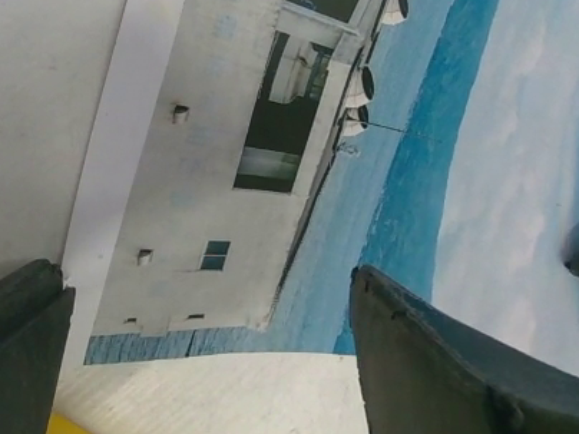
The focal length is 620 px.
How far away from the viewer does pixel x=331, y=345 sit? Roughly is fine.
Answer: 231 mm
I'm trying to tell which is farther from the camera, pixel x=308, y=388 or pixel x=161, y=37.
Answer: Pixel x=308, y=388
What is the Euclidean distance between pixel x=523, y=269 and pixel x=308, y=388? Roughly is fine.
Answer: 131 mm
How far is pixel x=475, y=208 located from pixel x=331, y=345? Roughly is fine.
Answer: 80 mm
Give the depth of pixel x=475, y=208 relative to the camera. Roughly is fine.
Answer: 255 mm
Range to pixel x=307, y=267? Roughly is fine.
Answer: 204 mm
